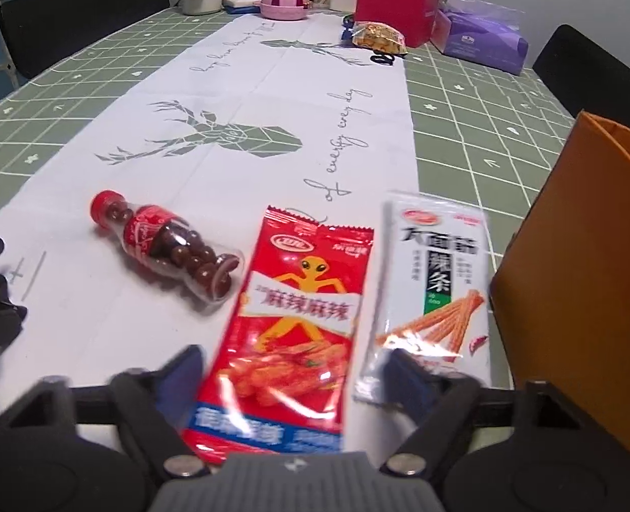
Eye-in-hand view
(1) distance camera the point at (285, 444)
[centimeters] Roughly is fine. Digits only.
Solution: 13
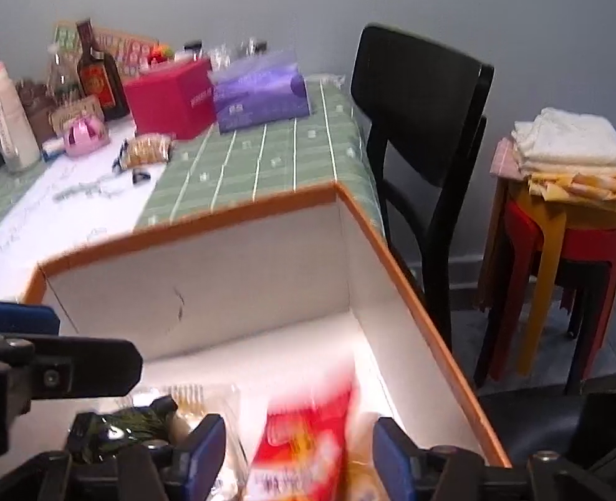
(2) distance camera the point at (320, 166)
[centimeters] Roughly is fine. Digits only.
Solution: 59
